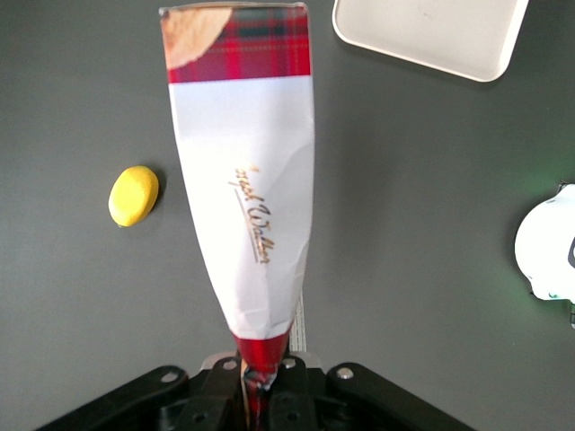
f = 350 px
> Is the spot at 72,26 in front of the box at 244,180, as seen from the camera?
no
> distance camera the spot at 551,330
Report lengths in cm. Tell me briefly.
Its depth is about 58.0 cm.
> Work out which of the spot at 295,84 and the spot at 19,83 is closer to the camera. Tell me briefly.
Closer: the spot at 295,84
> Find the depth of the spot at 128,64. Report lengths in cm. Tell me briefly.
The depth is 45.7 cm.
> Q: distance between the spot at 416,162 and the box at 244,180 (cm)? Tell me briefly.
The distance is about 46.5 cm.
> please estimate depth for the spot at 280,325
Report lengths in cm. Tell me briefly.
The camera is 11.3 cm from the spot at 280,325.
